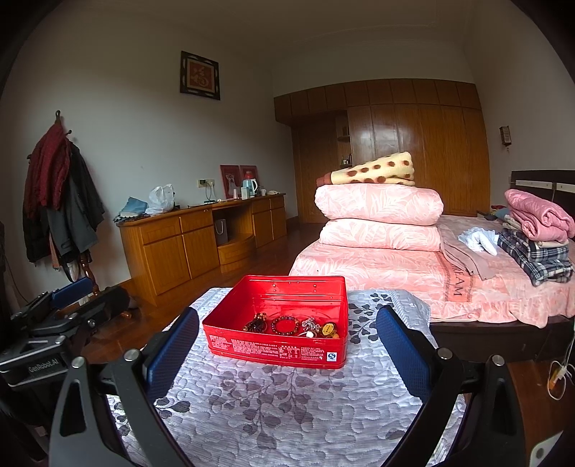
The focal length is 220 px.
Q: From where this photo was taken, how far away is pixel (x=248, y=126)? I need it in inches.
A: Approximately 120.7 inches.
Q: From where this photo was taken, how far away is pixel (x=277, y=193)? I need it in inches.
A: Approximately 121.9 inches.
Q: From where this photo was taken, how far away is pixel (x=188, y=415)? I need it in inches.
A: Approximately 8.7 inches.
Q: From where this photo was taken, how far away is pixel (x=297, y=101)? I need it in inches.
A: Approximately 135.0 inches.
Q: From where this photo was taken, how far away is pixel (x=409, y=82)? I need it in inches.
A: Approximately 94.6 inches.
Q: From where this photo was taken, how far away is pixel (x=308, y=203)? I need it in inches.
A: Approximately 173.1 inches.
